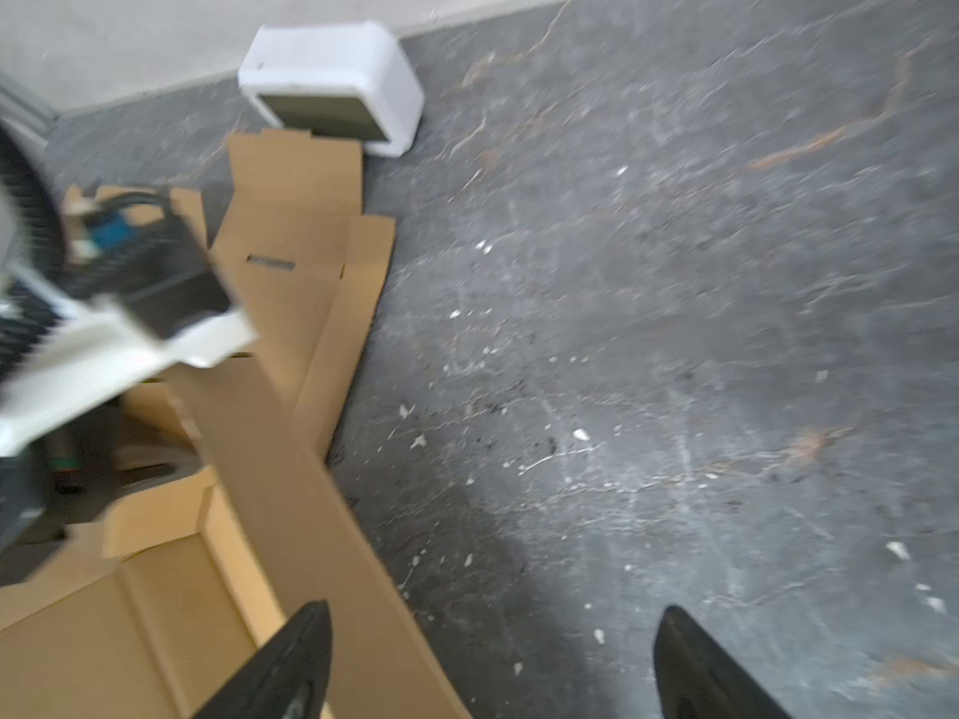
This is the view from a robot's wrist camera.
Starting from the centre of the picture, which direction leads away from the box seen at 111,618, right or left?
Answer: Right.
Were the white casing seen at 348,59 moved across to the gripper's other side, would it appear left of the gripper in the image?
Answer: No.
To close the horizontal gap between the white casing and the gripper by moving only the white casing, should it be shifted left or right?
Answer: Right.
